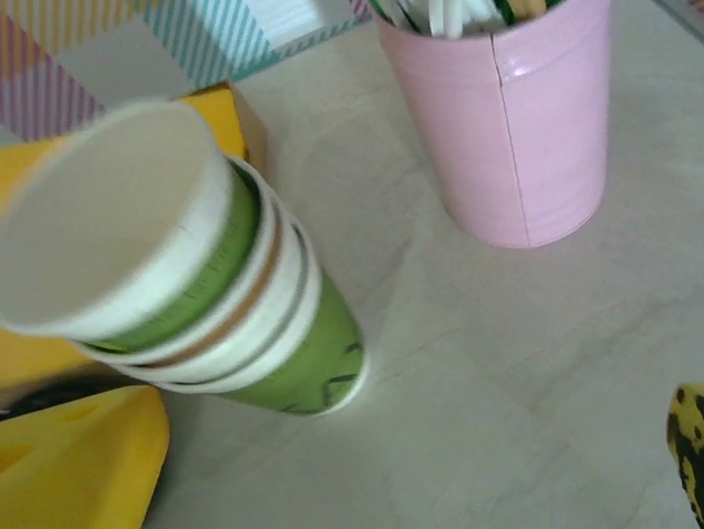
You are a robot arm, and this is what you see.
**Question:** What lateral offset separates the pink cup at [522, 115] from the gripper's fingertips in millimetres?
**Answer:** right: 46

**Question:** In this image, is the takeout coffee at [194, 283] less than 40mm from the tips of the fingers? (Y/N)
**Answer:** N

**Question:** What's the forward offset of the pink cup at [522, 115] from the fingertips along the tool axis in millimetres? Digits only.
**Answer:** 143

